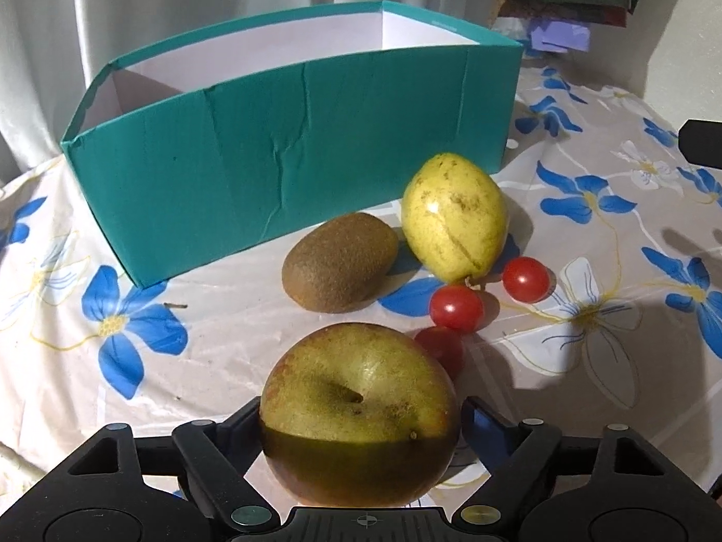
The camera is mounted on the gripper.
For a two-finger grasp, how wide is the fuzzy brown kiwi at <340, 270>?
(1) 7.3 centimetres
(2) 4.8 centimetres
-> (2)
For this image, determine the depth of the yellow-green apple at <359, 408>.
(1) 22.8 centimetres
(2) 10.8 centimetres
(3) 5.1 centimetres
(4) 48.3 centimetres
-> (2)
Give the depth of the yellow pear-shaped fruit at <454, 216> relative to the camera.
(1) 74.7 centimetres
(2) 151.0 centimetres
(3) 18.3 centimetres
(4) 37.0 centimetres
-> (3)
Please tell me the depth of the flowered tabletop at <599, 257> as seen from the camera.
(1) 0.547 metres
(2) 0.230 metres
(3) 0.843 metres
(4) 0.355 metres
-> (2)
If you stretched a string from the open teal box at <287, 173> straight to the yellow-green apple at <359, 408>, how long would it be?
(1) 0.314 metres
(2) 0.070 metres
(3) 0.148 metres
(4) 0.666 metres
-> (3)
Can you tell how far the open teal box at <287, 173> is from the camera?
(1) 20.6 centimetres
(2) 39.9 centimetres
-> (1)
